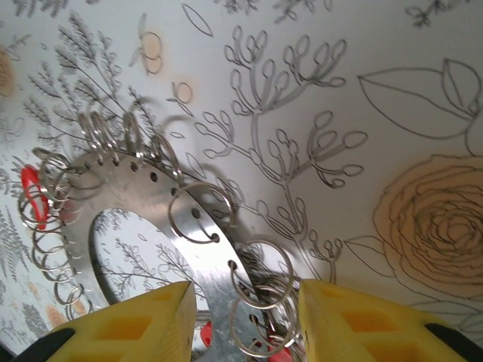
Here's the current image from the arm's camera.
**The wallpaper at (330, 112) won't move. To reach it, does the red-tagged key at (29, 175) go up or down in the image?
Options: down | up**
up

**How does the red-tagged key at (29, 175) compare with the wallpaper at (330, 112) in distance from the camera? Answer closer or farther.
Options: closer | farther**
farther

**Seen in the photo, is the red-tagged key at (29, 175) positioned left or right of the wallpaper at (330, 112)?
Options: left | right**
left

